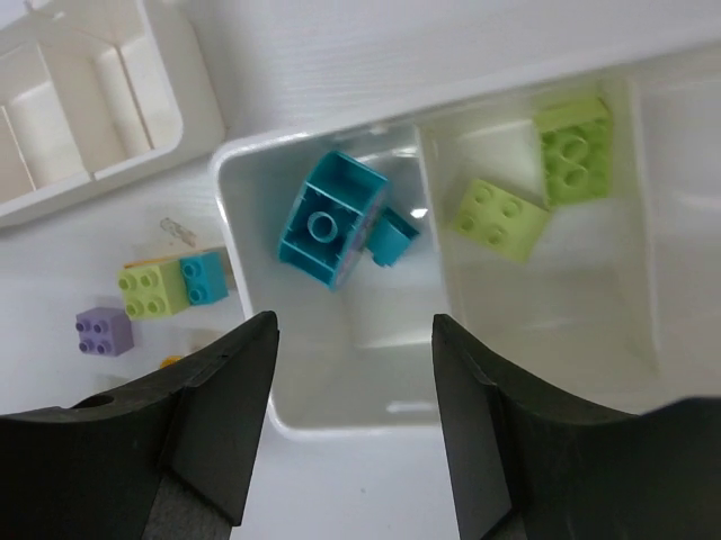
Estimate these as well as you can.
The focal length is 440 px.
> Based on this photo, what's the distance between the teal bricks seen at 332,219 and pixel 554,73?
4.1 inches
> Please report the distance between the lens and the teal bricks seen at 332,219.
7.9 inches
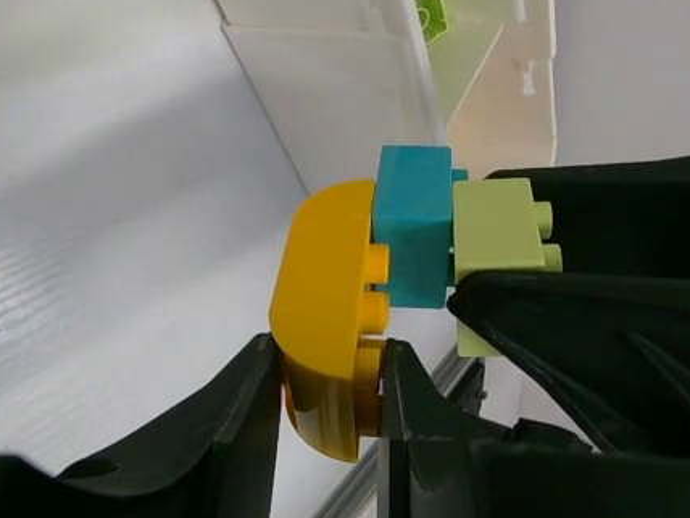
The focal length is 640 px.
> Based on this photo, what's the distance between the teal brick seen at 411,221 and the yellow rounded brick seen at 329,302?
1.2 inches
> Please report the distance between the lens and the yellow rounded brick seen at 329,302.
5.4 inches
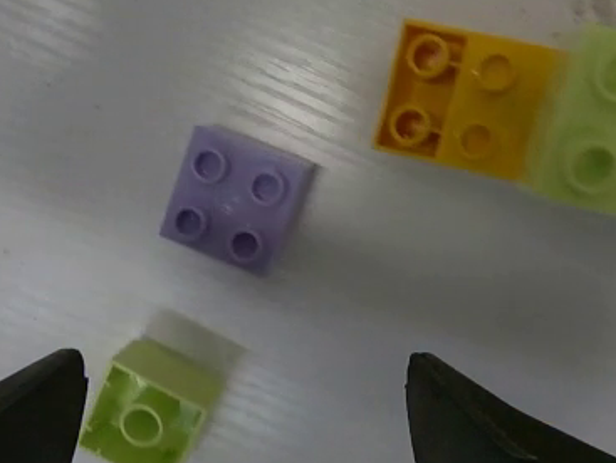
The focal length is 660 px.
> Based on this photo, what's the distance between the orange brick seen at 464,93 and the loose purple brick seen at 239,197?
2.4 inches
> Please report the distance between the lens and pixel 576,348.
7.3 inches
